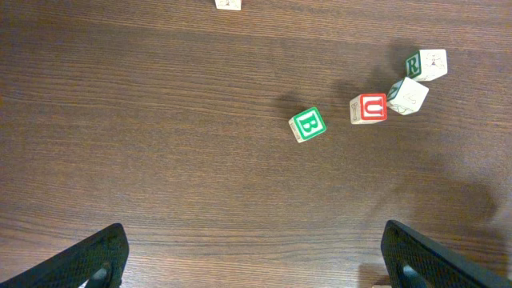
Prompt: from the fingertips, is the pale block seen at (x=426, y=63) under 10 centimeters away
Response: No

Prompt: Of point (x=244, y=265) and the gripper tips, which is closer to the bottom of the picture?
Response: Point (x=244, y=265)

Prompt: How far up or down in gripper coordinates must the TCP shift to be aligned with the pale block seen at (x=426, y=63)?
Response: Up by 2.5 centimeters

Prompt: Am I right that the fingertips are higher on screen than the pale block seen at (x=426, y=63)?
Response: No

